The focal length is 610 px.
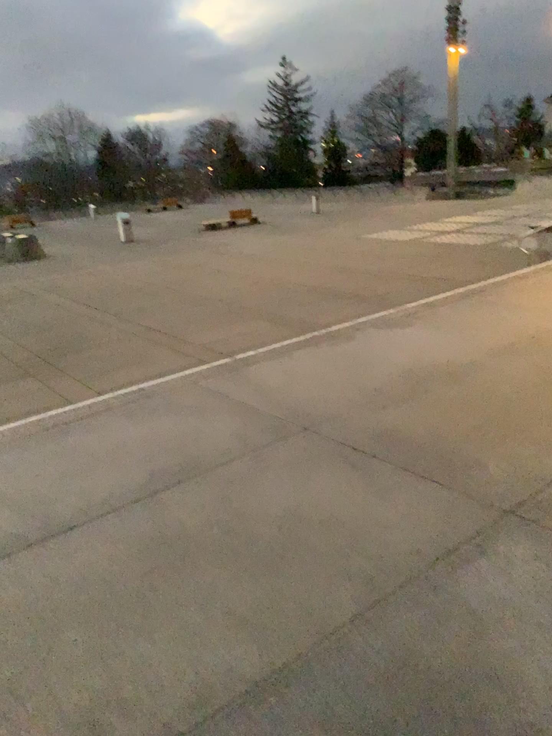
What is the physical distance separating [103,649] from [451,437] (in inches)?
87.5

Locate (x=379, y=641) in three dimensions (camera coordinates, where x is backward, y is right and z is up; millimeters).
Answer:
(-2098, 360, -965)

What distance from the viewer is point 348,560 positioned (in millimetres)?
2539

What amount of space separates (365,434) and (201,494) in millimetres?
1111

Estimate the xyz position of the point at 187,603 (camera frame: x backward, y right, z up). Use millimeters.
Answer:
(-2371, -341, -946)

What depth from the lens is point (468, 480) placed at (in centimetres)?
307

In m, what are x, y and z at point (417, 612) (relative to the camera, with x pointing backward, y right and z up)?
(-2.21, 0.51, -0.91)

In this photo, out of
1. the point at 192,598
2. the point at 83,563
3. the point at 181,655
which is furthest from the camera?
the point at 83,563

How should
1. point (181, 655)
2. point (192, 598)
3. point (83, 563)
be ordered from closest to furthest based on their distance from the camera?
point (181, 655)
point (192, 598)
point (83, 563)

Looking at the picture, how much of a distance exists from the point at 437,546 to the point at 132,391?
2.98 metres

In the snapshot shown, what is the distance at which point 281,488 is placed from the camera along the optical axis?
317 cm

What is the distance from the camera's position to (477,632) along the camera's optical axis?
209cm

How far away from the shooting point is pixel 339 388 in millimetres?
4535

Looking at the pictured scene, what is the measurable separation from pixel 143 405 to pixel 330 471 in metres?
1.79

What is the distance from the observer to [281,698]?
1.90 meters

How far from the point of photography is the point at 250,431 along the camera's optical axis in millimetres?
3902

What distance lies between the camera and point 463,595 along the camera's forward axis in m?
2.27

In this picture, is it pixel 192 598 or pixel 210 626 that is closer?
pixel 210 626

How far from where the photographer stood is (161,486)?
3309 millimetres

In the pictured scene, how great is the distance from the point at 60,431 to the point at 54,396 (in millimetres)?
790

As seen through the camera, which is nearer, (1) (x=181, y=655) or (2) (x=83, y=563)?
(1) (x=181, y=655)

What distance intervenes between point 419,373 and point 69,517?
275cm
